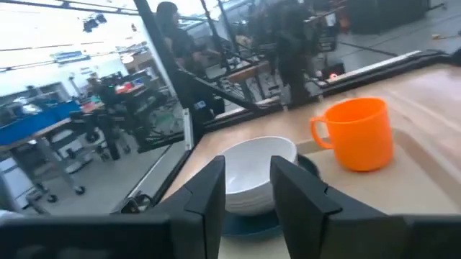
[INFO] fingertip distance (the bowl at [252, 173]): 11.7 inches
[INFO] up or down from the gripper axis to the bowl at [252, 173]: down
